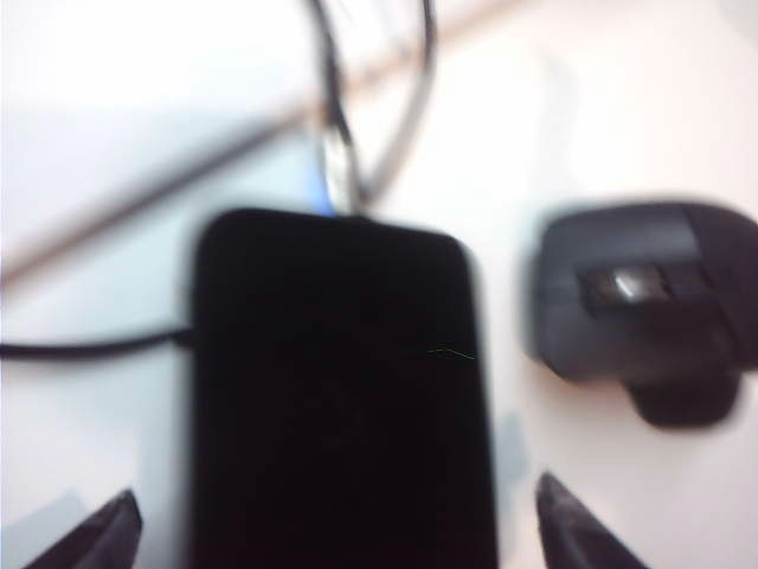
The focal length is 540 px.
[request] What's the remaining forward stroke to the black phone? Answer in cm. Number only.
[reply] 3.5
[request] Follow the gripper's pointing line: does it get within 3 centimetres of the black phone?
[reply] yes
